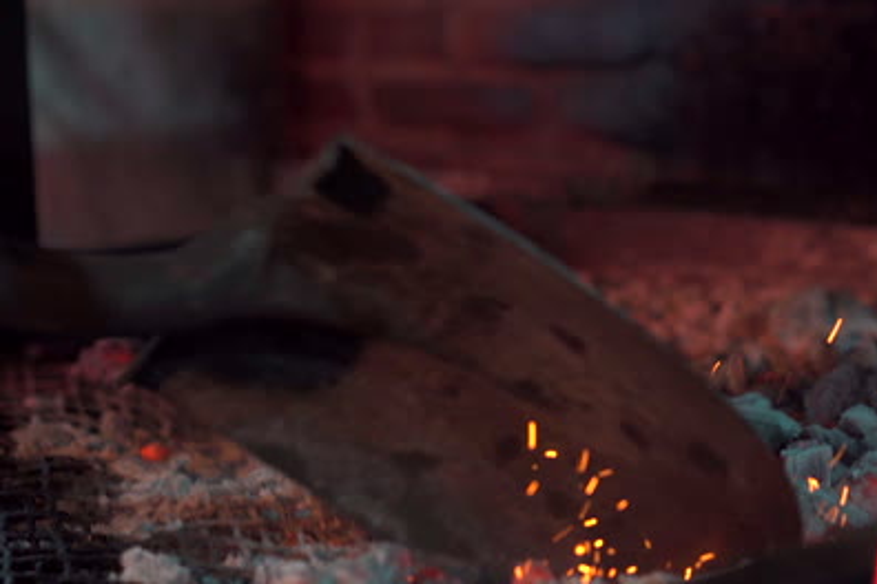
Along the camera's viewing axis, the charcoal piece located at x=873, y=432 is 4.4 ft out.
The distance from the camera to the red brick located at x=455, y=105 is 7.5 ft.
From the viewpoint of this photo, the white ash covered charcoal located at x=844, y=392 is 4.6 ft away.
